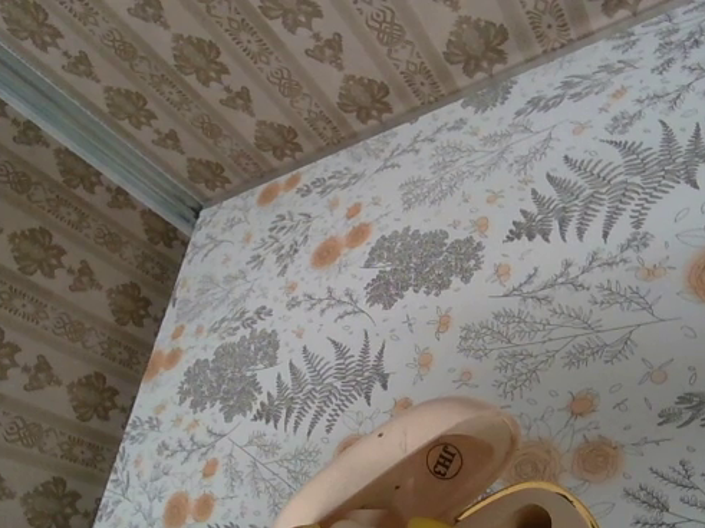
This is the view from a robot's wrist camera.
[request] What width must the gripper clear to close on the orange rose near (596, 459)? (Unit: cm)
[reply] 2.9cm.
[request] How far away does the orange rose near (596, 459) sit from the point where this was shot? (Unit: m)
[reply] 0.345m.
